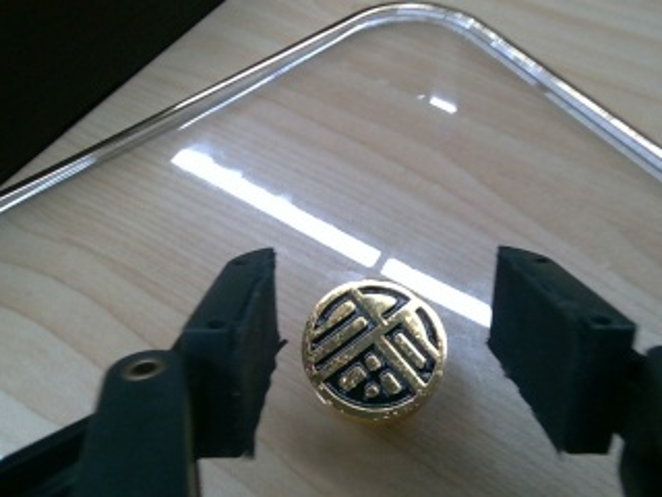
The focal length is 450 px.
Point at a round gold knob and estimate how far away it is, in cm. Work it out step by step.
Location: (375, 348)
Edges: (304, 329), (442, 369)
Size in pixels = sqrt((442 - 304)**2 + (369 - 329)**2) = 144 px
Actual size ~ 3.6 cm
Distance from the camera = focal length * actual size / size in pixels = 450 * 3.6 / 144 = 11.2 cm
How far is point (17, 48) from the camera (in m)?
0.149
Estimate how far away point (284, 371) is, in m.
0.129
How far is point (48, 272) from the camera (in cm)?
14.7
